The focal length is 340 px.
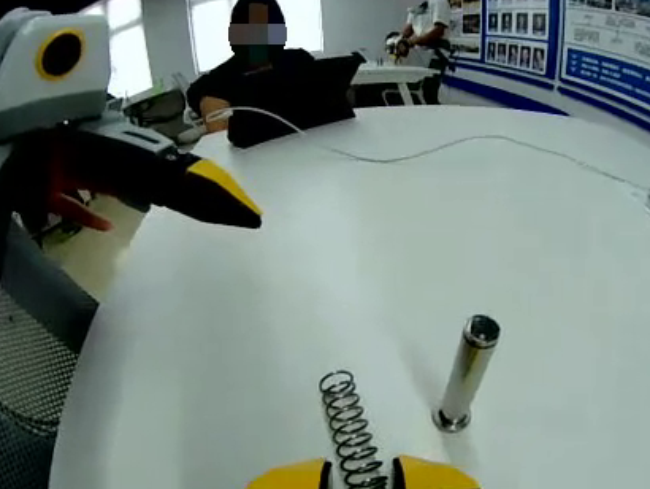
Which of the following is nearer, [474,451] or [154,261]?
[474,451]

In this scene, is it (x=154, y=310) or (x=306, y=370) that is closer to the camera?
(x=306, y=370)

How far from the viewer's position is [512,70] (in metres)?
2.544

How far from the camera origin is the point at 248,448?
0.119 meters

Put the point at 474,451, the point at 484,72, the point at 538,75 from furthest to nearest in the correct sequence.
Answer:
the point at 484,72 → the point at 538,75 → the point at 474,451

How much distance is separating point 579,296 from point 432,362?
0.382ft

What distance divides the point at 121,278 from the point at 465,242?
0.274m

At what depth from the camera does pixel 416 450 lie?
10.9 centimetres

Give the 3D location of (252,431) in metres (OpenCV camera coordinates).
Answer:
(-0.034, 0.079, 0.126)

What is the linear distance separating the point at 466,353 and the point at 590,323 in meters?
0.127

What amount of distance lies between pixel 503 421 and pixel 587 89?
2.753m

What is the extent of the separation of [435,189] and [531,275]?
138 millimetres

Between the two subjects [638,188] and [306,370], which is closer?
[306,370]

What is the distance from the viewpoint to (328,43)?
12.653 ft

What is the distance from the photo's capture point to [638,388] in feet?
0.342

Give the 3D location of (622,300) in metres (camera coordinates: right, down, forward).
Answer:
(0.199, 0.028, 0.157)

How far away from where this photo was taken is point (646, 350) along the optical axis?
0.397 feet

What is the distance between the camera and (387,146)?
0.426 m

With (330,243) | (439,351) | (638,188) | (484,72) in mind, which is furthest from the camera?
(484,72)

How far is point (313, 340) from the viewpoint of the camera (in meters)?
0.167

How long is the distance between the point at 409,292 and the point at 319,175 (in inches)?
8.10

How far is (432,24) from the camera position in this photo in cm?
199.0

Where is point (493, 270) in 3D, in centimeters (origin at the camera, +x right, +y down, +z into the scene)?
(10.9, 1.4, 19.7)
